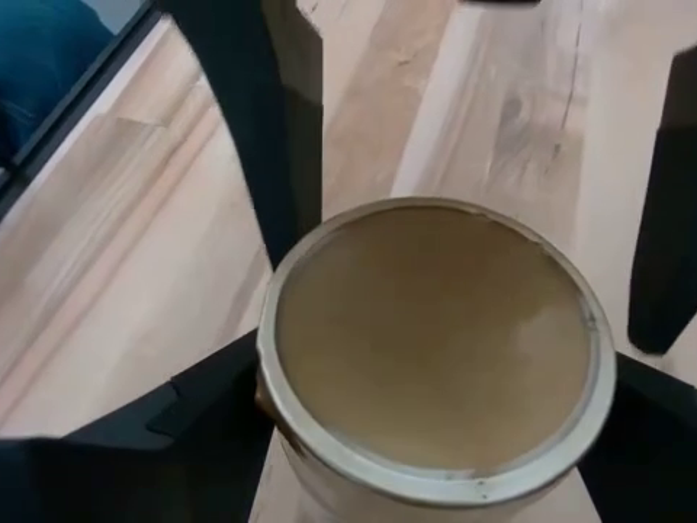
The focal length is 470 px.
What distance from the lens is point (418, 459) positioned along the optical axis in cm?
6.3

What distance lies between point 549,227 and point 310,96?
0.491 feet

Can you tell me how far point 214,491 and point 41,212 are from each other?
0.228m

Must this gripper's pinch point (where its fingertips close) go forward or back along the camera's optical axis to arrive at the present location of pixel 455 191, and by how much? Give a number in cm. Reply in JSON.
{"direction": "forward", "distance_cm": 12.1}

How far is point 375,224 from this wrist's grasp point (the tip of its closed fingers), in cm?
3.3

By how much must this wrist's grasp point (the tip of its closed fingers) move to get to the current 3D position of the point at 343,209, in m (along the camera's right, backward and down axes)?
(-0.018, -0.121, -0.045)

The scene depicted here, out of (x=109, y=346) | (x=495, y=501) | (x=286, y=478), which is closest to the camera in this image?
(x=495, y=501)

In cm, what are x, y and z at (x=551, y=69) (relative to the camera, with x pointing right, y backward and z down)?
(11.7, -26.5, -11.1)

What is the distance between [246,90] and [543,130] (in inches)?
7.79

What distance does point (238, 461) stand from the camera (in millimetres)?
79

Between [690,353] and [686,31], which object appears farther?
[686,31]

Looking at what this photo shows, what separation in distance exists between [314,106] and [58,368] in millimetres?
167

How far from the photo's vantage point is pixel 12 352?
0.682 feet

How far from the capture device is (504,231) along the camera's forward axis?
0.295ft

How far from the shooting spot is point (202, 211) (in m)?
0.236

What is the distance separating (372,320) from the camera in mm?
83

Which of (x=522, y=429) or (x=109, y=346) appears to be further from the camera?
(x=109, y=346)

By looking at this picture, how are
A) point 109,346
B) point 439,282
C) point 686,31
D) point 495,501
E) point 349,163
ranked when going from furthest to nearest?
1. point 686,31
2. point 349,163
3. point 109,346
4. point 439,282
5. point 495,501

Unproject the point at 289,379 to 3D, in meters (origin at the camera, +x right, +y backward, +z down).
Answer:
(-0.009, -0.071, 0.018)

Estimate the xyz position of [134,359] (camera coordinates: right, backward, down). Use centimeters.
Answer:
(-9.0, -20.1, 4.1)

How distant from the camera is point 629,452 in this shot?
7.4 centimetres

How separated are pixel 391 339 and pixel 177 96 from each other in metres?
0.249

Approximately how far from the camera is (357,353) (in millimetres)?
78

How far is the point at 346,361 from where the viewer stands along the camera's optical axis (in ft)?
0.253

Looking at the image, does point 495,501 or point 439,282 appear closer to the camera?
point 495,501

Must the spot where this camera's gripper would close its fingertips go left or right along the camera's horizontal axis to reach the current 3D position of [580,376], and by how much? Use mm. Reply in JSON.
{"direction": "right", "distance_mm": 20}

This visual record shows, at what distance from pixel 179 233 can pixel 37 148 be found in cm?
10.8
